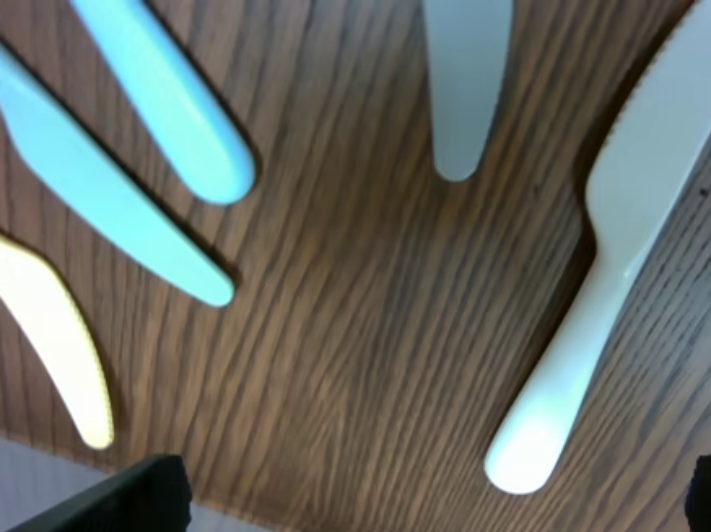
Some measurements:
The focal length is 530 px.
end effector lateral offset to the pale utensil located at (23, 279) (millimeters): 133 to the left
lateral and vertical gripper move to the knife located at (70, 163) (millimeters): 104 to the left / 42 up
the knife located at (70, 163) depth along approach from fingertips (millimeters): 80
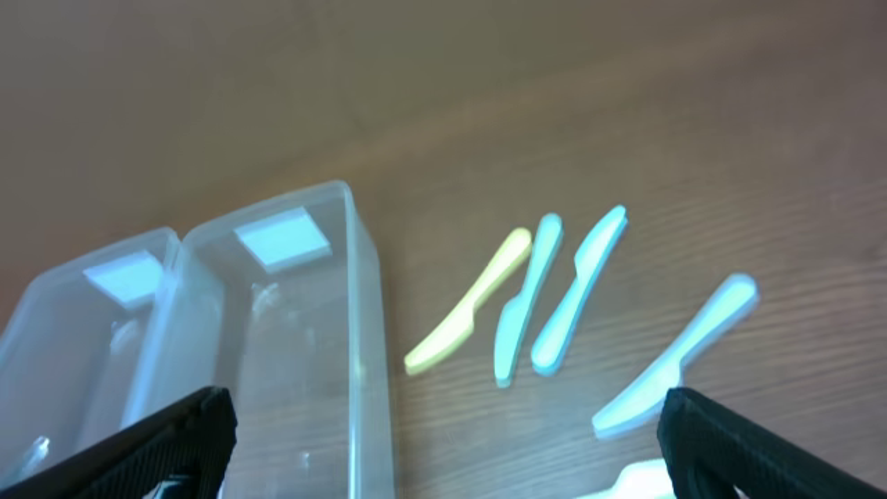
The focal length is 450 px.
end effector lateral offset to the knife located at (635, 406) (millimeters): 144 to the right
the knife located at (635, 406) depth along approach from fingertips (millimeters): 183
